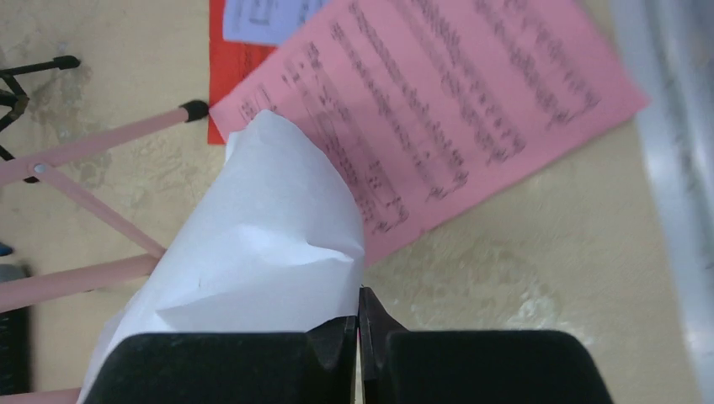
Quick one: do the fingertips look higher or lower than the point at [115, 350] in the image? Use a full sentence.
In the image, the fingertips appear higher than the point at [115, 350].
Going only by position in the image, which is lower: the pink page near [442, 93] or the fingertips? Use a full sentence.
The fingertips are lower in the image.
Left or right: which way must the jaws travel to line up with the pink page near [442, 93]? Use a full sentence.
The pink page near [442, 93] is positioned to the gripper's right.
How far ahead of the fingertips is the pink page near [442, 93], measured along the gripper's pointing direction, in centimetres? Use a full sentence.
The forward distance from the fingertips along the gripper's axis to the pink page near [442, 93] is 18.2 centimetres.
